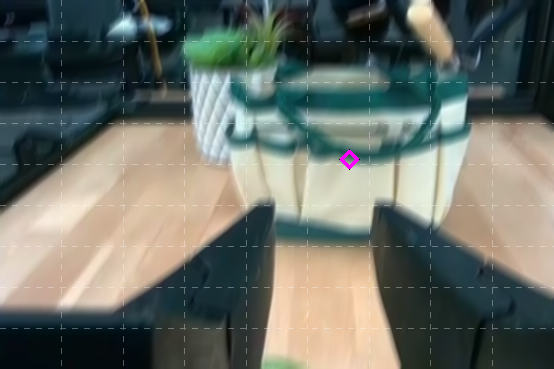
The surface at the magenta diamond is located 26.6 cm from the end effector's fingertips.
